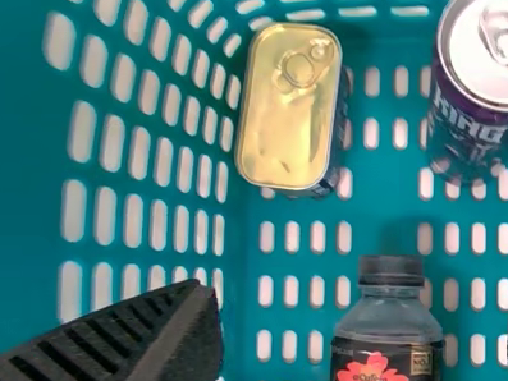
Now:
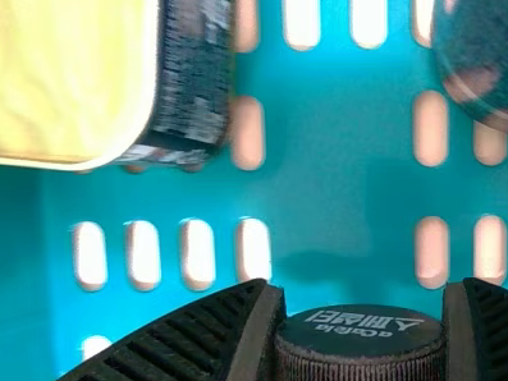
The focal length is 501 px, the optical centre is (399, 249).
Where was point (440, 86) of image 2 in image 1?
[429, 166]
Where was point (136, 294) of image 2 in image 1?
[287, 255]
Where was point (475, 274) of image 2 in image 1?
[445, 250]
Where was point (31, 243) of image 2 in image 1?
[244, 229]
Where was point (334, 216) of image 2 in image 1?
[381, 221]
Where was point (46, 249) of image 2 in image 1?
[249, 233]
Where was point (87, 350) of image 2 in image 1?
[262, 282]
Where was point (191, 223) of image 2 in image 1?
[316, 223]
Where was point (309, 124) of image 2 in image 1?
[372, 181]
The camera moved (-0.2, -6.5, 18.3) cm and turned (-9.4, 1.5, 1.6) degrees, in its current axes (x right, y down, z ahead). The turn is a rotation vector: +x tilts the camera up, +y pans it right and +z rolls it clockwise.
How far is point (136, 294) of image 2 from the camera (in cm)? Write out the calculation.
Match in image 1: (287, 255)
Lens distortion: small
Corrected for the turn = (287, 255) rotated by (9.4, -1.5, -1.6) degrees = (271, 175)
Shift in x = 271 - 136 = 135 px
Pixels from centre = 271 - 399 = -128 px
Depth = (focal length * move right - pixels from centre * move ahead) / shift = (501 * (-0.2) - (-128) * 18.3) / 135 = (-100.2 - (-2342.4)) / 135 = 2242.2 / 135 = 16.6 cm
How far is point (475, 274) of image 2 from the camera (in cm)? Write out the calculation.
Match in image 1: (445, 250)
Lens distortion: small
Corrected for the turn = (445, 250) rotated by (9.4, -1.5, -1.6) degrees = (431, 166)
Shift in y = 166 - 274 = -108 px
Pixels from centre = 166 - 249 = -83 px
Depth = (focal length * move down - pixels from centre * move ahead) / shift = (501 * (-6.5) - (-83) * 18.3) / (-108) = (-3256.5 - (-1518.9)) / (-108) = -1737.6 / (-108) = 16.1 cm
